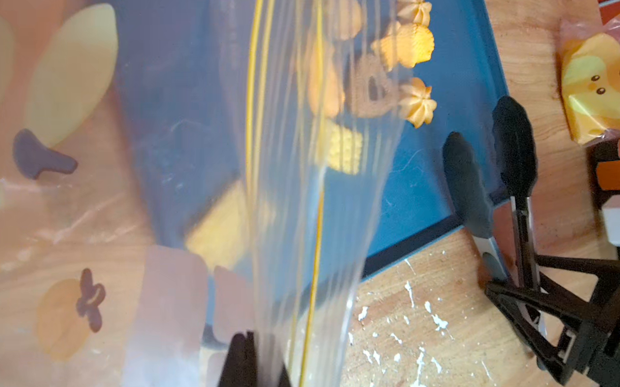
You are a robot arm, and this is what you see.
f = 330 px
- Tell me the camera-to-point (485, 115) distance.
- 37.7 cm
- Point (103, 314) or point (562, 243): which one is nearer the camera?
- Point (103, 314)
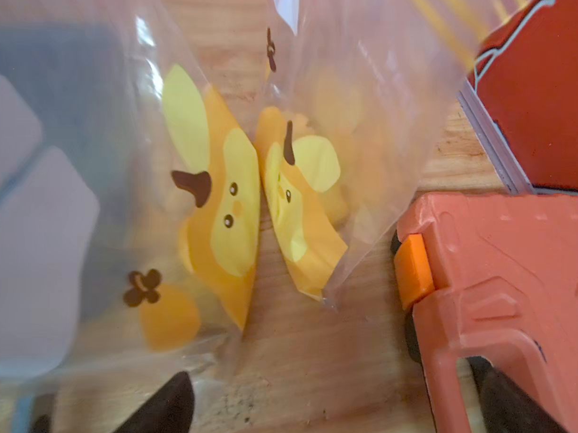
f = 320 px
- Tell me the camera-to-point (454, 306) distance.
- 15.0 cm
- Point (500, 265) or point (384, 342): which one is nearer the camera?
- Point (500, 265)
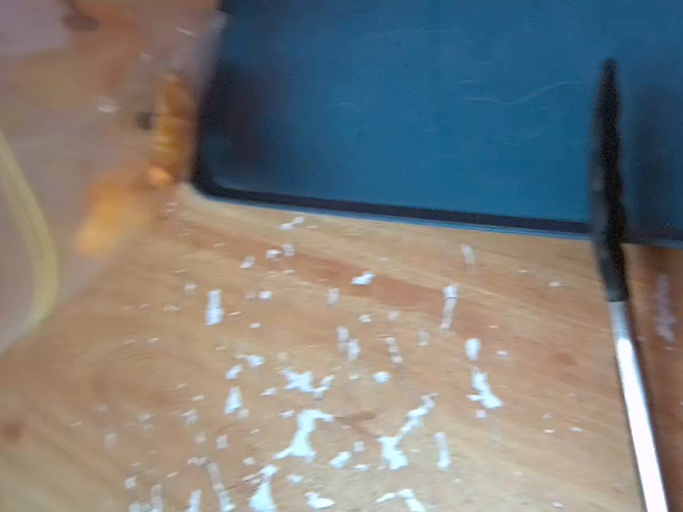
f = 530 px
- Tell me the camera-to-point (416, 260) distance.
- 28.0 cm
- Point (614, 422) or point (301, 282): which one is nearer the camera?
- Point (614, 422)
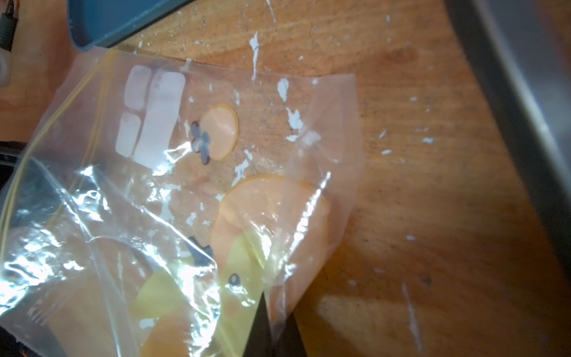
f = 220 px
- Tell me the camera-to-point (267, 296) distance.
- 8.7 cm
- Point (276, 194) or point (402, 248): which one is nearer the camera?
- Point (402, 248)
